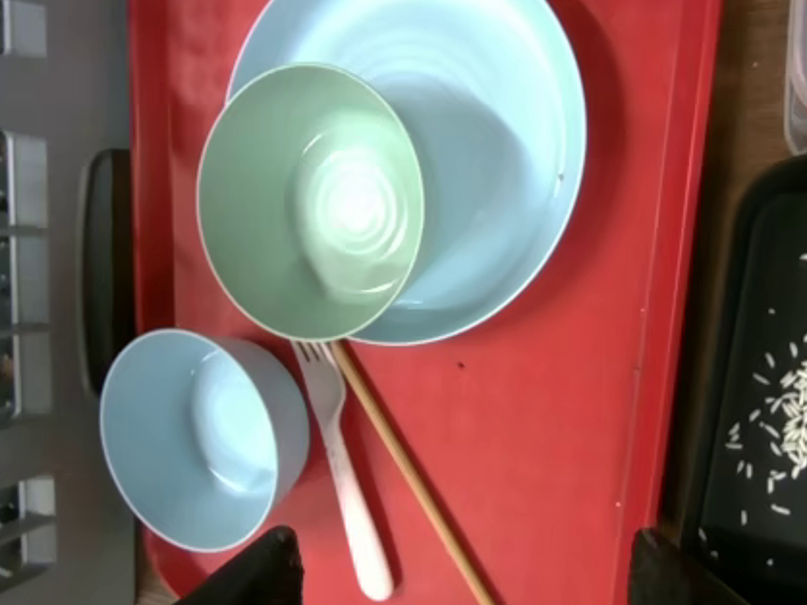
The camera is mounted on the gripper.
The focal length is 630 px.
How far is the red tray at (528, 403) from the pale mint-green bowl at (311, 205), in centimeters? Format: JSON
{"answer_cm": 14.8}
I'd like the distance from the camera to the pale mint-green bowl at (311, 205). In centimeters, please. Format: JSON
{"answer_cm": 32.1}
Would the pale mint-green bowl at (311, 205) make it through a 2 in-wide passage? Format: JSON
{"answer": false}
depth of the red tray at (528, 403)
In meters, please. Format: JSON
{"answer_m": 0.299}
